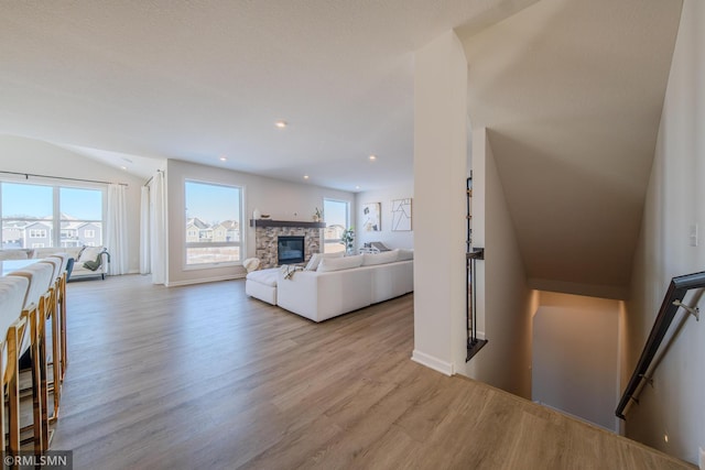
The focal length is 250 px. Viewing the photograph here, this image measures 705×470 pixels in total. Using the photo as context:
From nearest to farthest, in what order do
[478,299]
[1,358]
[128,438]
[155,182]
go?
[1,358]
[128,438]
[478,299]
[155,182]

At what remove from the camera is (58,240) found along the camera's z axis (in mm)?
5828

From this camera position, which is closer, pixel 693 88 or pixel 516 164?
pixel 693 88

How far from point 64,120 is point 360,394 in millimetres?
4678

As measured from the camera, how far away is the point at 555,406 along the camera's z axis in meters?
4.86

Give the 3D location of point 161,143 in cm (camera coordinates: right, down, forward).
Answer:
(-308, -147, 410)

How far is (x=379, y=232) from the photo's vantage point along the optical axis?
8117 mm

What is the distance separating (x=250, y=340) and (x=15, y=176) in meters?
6.91

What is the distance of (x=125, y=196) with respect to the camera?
657 centimetres

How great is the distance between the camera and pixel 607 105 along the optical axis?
208 centimetres

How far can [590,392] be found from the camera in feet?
14.9

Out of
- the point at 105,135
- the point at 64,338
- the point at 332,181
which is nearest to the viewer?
the point at 64,338

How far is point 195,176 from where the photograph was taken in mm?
5348

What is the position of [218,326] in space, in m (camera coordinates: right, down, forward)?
(-1.52, 1.04, 2.89)

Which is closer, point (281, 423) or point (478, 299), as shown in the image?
point (281, 423)

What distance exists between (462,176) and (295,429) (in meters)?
1.95

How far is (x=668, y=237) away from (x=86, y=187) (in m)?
9.75

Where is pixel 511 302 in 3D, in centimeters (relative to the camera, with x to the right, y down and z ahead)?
(221, 93, 353)

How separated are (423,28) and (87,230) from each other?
8333mm

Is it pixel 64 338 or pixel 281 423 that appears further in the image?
pixel 64 338

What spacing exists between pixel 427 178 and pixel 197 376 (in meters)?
2.27

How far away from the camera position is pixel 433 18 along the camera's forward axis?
1.68 meters

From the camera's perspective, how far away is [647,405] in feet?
7.19
